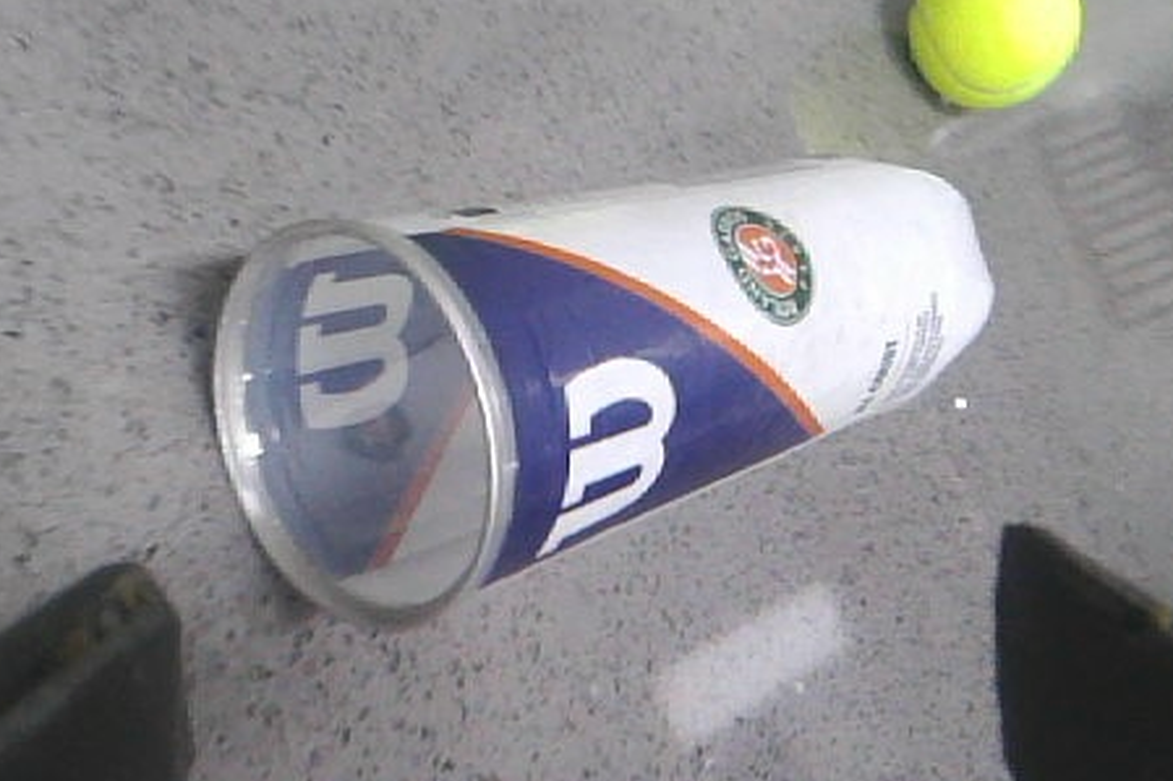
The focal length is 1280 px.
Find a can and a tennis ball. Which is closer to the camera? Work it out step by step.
Can: at (594, 387), depth ≈ 22.2 cm
Tennis ball: at (994, 16), depth ≈ 49.4 cm
Comparison: 22.2 < 49.4
Answer: can
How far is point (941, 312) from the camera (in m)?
0.326
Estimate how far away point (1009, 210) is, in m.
0.540
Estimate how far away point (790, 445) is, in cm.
28.5
